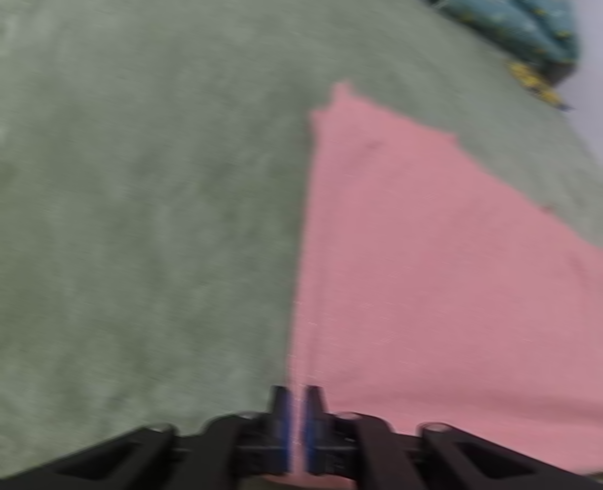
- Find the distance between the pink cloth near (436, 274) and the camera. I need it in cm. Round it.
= 22
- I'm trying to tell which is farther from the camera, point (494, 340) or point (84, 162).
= point (494, 340)
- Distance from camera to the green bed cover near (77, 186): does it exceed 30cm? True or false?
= False.
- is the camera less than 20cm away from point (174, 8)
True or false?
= False.
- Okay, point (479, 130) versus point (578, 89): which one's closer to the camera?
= point (479, 130)
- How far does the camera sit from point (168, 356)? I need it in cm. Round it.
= 14
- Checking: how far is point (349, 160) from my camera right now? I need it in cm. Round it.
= 25
